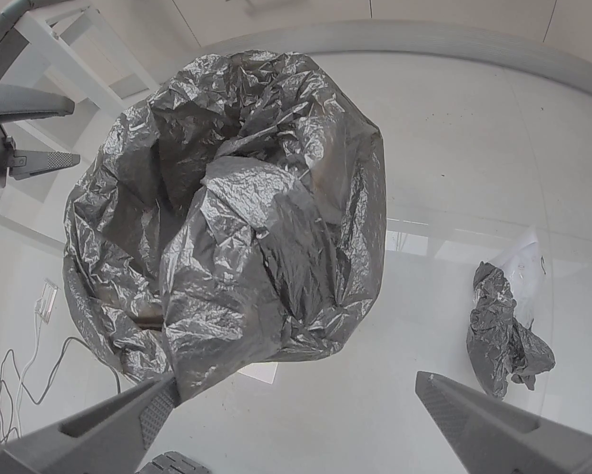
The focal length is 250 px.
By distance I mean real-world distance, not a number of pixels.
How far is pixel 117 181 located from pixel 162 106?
2.51 inches

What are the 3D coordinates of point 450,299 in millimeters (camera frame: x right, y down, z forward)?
(211, 82, 294)

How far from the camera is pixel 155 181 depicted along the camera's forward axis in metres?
0.179

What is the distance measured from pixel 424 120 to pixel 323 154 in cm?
41.5

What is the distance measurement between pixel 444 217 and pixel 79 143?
1.381m

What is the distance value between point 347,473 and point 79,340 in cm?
62.0

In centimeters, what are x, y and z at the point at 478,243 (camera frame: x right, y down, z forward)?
(26.7, 0.6, 31.0)

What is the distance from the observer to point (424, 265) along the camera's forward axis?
0.321m

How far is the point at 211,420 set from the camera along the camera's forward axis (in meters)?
0.304

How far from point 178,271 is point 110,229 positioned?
0.348ft

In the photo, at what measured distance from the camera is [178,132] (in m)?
0.172

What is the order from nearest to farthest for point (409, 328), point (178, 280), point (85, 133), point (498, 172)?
point (178, 280) < point (409, 328) < point (498, 172) < point (85, 133)

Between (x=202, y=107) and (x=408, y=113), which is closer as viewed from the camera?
(x=202, y=107)

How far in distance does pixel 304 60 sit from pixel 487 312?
30.4 centimetres

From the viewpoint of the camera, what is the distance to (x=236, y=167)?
0.123m

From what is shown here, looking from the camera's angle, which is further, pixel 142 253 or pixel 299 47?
pixel 299 47

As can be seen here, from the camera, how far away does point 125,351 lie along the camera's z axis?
0.322ft

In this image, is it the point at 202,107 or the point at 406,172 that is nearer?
the point at 202,107

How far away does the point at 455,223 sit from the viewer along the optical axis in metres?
0.331

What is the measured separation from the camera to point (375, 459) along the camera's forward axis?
23.6 centimetres

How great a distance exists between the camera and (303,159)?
4.79 inches

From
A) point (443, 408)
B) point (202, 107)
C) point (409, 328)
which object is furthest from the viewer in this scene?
point (409, 328)

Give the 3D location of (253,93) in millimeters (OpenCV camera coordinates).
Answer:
(-35, -118, 186)
